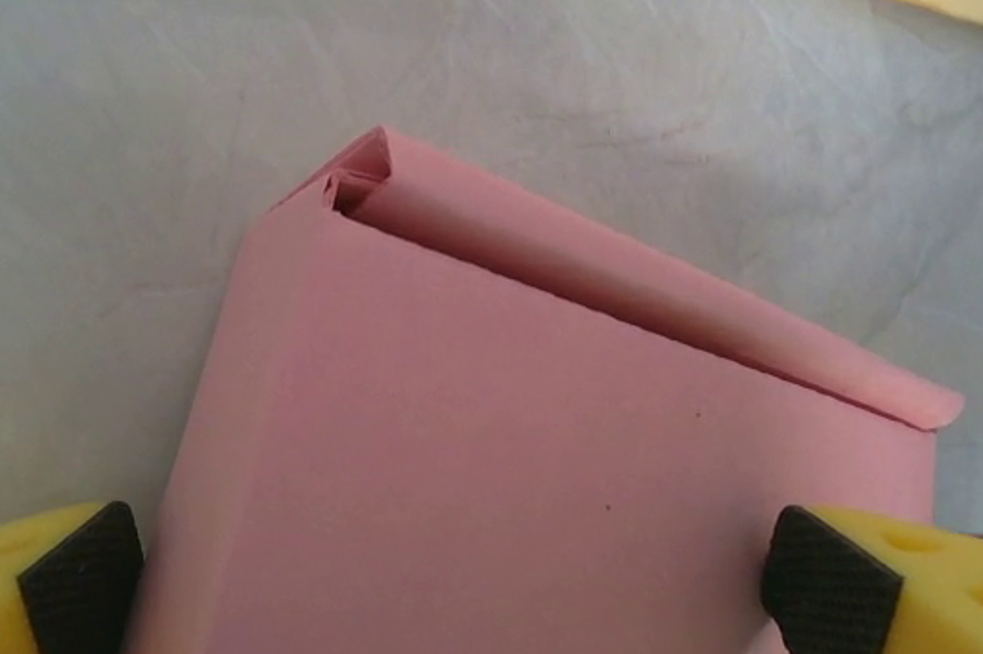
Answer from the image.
* **vertical error from the gripper axis to the pink box @ 496,448, wrist view (cm):** 2 up
